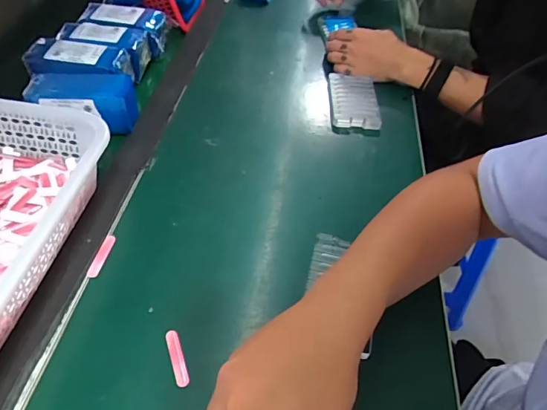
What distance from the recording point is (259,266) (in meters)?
0.445

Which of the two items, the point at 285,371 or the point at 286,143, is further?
the point at 286,143

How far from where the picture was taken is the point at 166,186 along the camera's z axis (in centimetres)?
51.2

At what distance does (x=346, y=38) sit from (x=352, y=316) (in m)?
0.553

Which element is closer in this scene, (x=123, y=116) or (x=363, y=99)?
(x=123, y=116)

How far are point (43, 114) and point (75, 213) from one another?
11.6 centimetres

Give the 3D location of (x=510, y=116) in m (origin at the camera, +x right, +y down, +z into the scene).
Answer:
(0.353, -0.132, 0.640)

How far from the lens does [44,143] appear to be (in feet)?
1.617

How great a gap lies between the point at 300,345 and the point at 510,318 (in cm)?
116.1

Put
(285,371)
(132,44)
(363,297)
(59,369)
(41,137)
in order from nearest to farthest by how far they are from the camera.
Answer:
(285,371)
(363,297)
(59,369)
(41,137)
(132,44)

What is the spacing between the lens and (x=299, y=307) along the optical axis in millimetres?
305

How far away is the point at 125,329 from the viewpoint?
1.272ft

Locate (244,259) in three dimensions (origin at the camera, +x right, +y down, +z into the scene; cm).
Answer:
(-3.1, 5.7, 45.0)

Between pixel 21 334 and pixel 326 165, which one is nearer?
pixel 21 334

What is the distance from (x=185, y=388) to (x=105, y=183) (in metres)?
0.273

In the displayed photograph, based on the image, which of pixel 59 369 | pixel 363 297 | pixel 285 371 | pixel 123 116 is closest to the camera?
pixel 285 371

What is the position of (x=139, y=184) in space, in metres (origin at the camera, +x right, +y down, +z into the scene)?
(-0.159, -0.024, 0.510)

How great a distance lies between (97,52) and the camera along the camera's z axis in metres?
0.597

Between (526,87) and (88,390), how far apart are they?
0.652 m

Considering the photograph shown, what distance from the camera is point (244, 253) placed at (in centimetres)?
45.5

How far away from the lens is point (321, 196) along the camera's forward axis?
0.521 meters

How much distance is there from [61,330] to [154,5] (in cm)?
59.4

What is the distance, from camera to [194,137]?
0.579 meters
